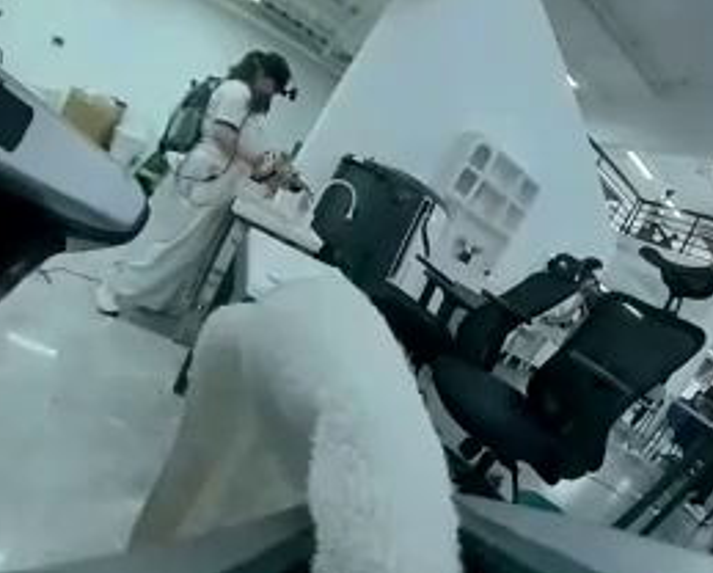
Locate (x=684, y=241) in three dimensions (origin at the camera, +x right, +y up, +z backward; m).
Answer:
(5.216, 0.750, -5.463)

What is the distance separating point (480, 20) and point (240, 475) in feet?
13.64

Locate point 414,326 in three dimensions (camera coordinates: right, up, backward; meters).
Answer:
(0.251, -0.175, -1.795)

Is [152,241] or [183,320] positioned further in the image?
[183,320]

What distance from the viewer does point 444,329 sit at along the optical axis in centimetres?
158.7

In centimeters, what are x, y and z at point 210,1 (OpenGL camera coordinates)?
(-214.5, 400.9, -516.0)

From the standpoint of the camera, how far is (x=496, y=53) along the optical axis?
3.49m

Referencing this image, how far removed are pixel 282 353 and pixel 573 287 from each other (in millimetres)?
1846

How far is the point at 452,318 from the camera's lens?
160.0cm

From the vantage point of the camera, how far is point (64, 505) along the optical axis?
1.02 metres

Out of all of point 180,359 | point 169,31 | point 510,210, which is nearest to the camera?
point 180,359

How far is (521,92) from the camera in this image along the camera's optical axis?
12.316 ft

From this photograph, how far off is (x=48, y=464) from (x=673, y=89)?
9.07 metres

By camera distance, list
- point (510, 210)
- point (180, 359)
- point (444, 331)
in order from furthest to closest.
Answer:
point (510, 210) > point (180, 359) > point (444, 331)

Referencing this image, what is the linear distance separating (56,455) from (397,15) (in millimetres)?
3165

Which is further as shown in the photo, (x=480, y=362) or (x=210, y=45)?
(x=210, y=45)

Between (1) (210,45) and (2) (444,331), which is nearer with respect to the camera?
(2) (444,331)

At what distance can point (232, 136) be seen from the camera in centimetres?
199.5

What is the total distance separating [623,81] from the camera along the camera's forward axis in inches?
254.12

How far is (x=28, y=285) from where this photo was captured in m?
1.87

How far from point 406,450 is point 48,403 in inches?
67.77

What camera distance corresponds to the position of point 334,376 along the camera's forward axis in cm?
9.5

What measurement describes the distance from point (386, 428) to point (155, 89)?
671.4cm
